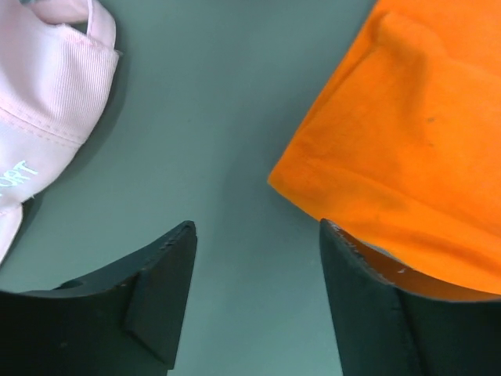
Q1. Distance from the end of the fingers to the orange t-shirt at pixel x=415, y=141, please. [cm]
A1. ~9.6 cm

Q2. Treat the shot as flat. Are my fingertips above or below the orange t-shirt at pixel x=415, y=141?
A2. below

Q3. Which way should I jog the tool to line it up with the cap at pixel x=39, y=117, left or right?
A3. left

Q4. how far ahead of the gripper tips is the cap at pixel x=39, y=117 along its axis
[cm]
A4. ~4.5 cm

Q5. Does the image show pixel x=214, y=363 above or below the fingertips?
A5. below

